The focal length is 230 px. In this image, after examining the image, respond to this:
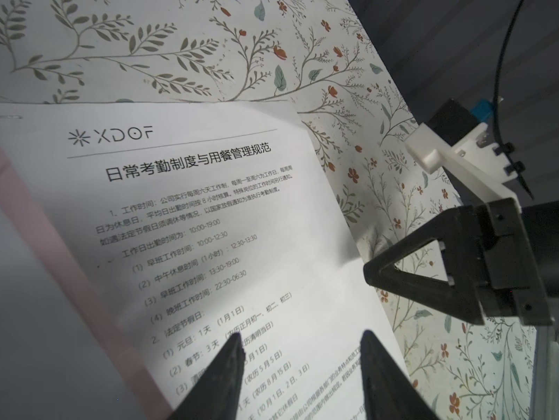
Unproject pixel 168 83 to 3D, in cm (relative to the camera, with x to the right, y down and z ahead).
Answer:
(-8.4, -9.1, 19.1)

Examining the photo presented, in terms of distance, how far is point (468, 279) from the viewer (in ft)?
0.440

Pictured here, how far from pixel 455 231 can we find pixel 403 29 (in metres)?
0.426

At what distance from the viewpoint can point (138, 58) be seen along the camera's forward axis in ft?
0.611

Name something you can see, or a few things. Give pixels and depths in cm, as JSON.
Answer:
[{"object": "header logo", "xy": [111, 135], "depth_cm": 16.1}]

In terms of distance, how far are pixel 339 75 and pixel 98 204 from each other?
29.2cm

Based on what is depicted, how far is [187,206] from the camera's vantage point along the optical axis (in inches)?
6.69

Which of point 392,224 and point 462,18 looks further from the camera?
point 462,18

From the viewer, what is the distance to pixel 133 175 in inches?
6.33

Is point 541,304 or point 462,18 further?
point 462,18

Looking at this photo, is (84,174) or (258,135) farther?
(258,135)

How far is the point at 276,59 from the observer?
25.7cm

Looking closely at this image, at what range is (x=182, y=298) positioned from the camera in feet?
0.500

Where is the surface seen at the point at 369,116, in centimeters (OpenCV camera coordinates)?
(12.4, -12.0, 31.1)

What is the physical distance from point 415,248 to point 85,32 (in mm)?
269

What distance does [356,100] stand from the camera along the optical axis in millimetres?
307

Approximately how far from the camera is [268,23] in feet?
0.875
